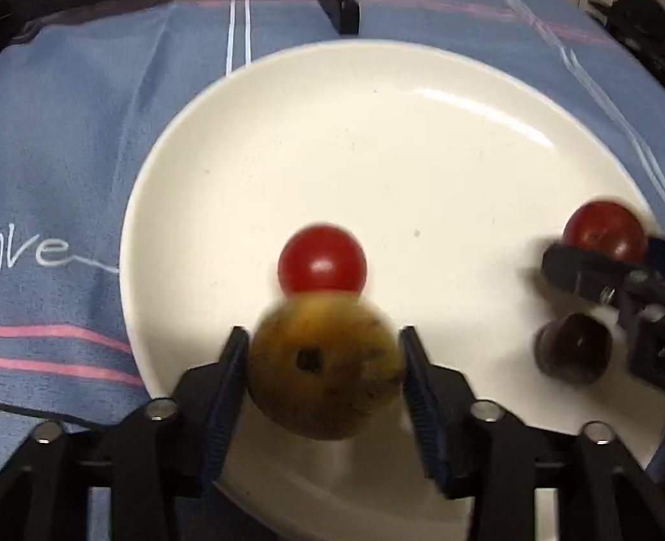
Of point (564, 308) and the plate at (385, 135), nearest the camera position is point (564, 308).
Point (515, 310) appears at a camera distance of 159mm.
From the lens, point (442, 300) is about 158mm away.
